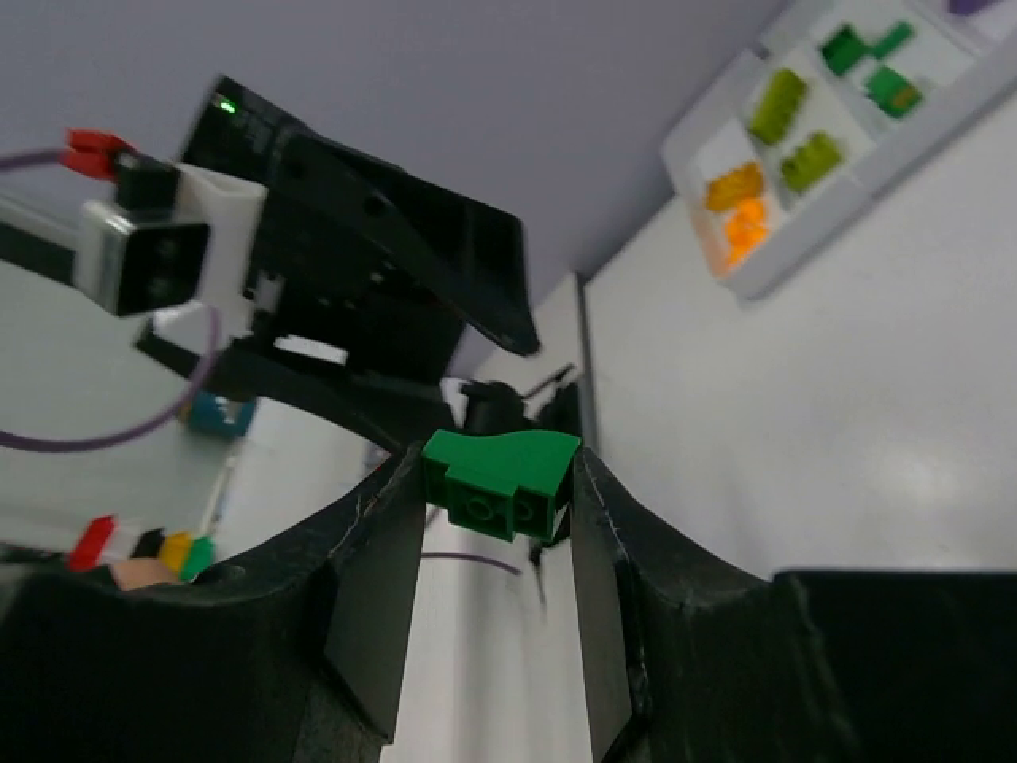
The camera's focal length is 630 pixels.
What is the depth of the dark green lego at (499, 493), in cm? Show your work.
Real size ≈ 2.2 cm
Opposite edges: (498, 536), (502, 436)
Size in the image = √((502 − 498)² + (536 − 436)²) = 100 px
Distance from the camera = focal length × real size ÷ size in the image = 630 × 2.2 ÷ 100 = 13.9 cm
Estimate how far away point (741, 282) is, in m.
0.550
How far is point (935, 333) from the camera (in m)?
0.409
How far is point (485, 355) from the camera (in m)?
1.028
